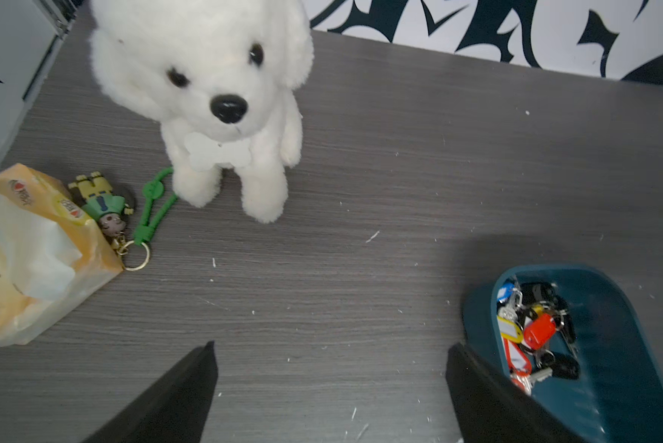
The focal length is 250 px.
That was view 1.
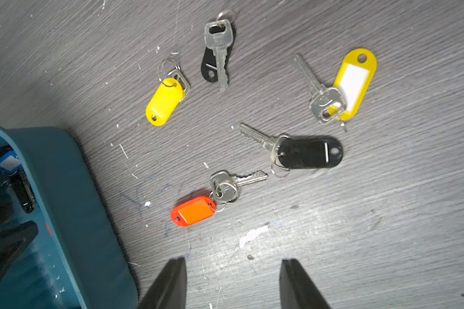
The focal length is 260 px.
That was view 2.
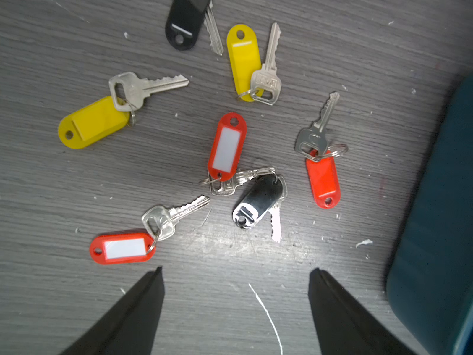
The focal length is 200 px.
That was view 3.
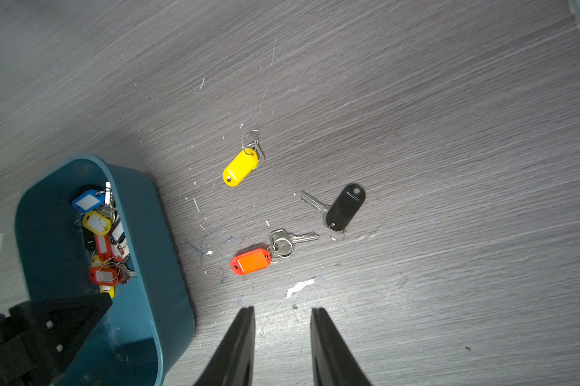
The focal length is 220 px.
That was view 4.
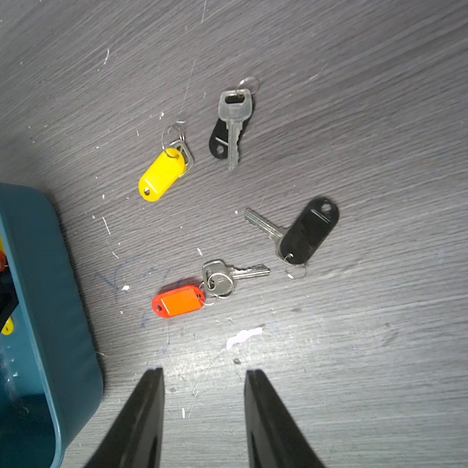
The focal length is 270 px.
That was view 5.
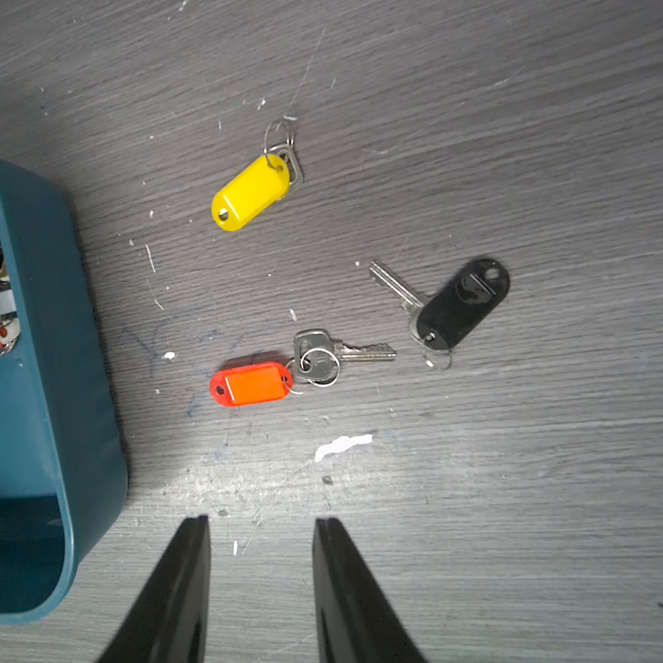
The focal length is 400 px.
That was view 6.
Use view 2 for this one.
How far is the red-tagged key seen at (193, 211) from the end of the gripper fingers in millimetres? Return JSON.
{"result_mm": 158}
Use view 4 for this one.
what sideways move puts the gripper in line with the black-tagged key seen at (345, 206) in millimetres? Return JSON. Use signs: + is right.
{"right_mm": 54}
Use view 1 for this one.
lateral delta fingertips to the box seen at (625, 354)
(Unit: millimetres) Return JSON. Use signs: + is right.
{"right_mm": 312}
